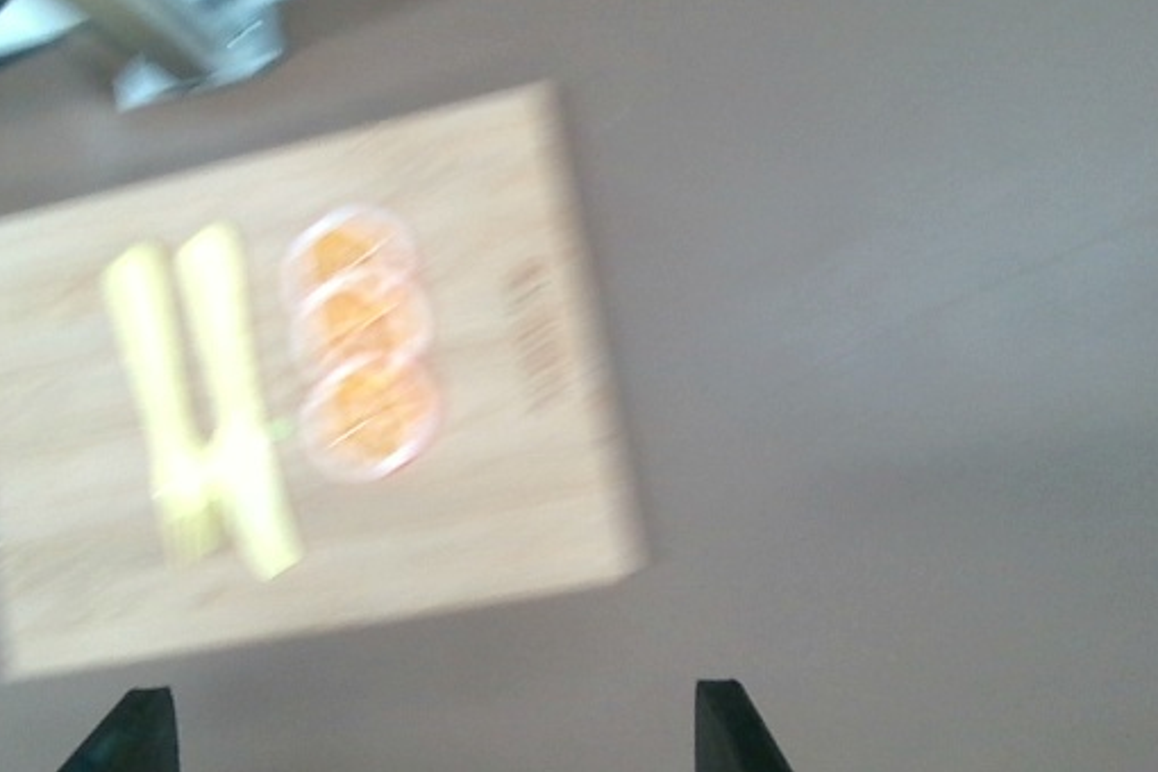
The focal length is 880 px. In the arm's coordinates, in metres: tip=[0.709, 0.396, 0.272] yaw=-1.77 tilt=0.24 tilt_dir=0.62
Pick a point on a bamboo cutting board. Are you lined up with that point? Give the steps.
Bamboo cutting board: pixel (514, 509)
Spot straight below the gripper: (565, 524)
Gap right in the image ≈ -0.025 m
Gap up in the image ≈ 0.007 m
Image right, in the arm's axes = (cos(yaw), sin(yaw)) = (cos(-1.77), sin(-1.77)) = (-0.198, -0.980)
Image up, in the arm's axes = (-sin(yaw), cos(yaw)) = (0.980, -0.198)
Move = gap right * image right + gap up * image up = -0.025 * (-0.198, -0.980) + 0.007 * (0.980, -0.198) = (0.012, 0.023) m
Target = tip + move = (0.709, 0.396) + (0.012, 0.023) = (0.721, 0.419) m
Length of the move = sqrt(0.012^2 + 0.023^2) = 0.026 m
Lined up (within 0.02 m)? 0.026 >= 0.02, so no
